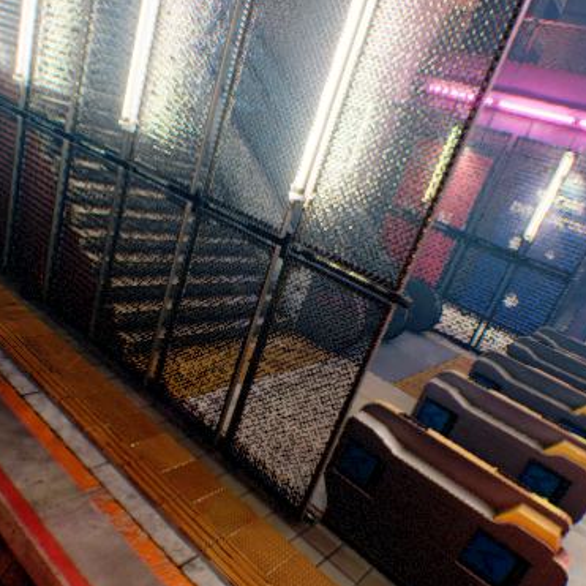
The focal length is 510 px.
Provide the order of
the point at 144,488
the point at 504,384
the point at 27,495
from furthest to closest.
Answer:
the point at 504,384
the point at 144,488
the point at 27,495

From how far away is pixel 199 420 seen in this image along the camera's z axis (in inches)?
227

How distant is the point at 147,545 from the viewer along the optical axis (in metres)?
4.04

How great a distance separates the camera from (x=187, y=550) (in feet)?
13.5

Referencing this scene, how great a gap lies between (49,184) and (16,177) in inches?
22.8

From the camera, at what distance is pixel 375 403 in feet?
16.0

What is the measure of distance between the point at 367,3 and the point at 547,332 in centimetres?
912

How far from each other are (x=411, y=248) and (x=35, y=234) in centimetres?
593

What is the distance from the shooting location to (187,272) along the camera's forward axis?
222 inches

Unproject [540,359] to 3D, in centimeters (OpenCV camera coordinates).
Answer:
(458, 130, 960)

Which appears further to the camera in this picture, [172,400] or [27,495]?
[172,400]

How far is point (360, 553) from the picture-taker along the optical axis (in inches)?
188

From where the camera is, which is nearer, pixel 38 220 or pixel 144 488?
pixel 144 488

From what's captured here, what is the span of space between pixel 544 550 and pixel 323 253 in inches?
118

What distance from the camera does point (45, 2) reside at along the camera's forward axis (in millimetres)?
7018

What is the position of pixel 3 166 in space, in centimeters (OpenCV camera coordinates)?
(-490, -208, 854)

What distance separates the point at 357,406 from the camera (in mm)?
7813

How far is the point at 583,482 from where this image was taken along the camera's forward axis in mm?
5435

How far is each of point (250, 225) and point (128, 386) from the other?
8.90 ft

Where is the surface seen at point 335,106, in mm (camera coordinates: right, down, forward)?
(333, -1508, 4413)

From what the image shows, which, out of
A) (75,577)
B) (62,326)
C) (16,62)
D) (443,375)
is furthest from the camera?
(16,62)

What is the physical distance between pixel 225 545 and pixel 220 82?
4.44 m
